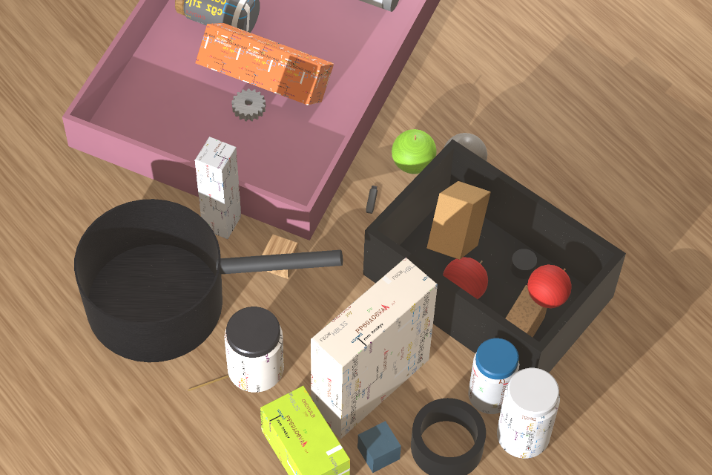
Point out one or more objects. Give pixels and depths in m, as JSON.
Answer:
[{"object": "box", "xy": [458, 220], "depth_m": 2.393}]

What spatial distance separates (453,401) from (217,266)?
14.55 inches

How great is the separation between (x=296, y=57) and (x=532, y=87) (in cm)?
37.9

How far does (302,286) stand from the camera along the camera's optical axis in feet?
8.04

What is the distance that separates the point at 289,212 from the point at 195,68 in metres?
0.34

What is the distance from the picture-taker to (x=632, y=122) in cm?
261.6

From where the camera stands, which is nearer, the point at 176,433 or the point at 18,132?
the point at 176,433

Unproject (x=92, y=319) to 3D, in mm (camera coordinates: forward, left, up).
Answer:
(2351, 362, -113)

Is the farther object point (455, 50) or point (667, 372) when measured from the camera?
point (455, 50)

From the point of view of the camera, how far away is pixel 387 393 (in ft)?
7.71

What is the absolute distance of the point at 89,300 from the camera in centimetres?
230.2

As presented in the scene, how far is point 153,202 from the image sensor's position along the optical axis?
2.39 metres

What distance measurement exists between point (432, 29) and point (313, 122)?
0.861ft

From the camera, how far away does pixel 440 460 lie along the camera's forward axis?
7.415 ft

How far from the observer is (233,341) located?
2.27 meters

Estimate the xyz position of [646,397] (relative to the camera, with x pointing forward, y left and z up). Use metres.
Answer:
(2.368, -0.402, -0.221)

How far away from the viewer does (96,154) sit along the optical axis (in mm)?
2559
